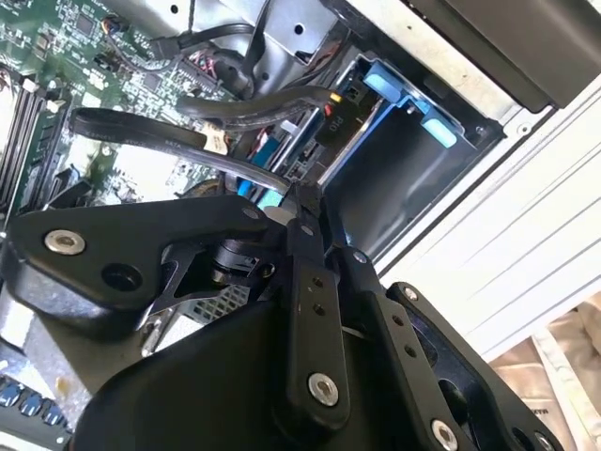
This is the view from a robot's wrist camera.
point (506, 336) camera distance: 17.0in
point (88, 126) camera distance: 5.2in
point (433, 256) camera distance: 15.0in
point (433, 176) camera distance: 7.7in
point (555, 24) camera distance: 5.0in
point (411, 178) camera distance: 8.4in
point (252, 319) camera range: 3.2in
